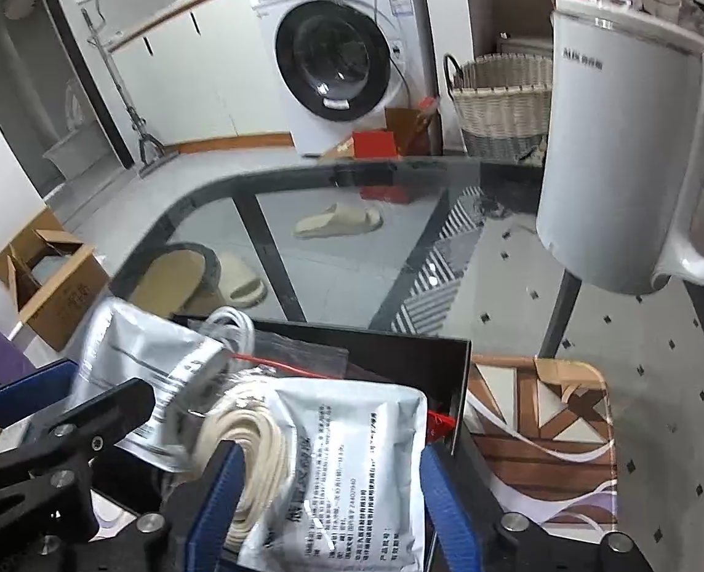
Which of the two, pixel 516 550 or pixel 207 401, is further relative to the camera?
pixel 207 401

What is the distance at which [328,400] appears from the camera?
147 millimetres

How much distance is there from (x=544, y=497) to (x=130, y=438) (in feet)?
0.72

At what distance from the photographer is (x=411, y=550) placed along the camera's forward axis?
0.11 meters

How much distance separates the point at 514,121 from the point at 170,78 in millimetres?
1685

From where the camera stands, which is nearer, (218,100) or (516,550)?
(516,550)

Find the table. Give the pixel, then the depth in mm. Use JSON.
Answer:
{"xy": [529, 263], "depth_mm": 869}

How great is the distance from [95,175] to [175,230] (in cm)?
228.3

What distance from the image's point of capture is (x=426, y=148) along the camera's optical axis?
122.1 cm

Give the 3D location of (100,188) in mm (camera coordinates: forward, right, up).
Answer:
(1865, -1486, 667)

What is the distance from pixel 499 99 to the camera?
809mm

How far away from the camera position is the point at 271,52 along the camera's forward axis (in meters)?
1.22

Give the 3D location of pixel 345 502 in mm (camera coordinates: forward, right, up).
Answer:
(120, -2, -78)

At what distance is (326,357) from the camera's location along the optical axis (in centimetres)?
16.4

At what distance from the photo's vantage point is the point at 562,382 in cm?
21.2

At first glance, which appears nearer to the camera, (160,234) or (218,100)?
(160,234)

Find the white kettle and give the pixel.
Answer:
[640, 135]

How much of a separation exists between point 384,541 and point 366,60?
1.32 metres

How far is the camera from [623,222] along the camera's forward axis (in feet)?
0.74
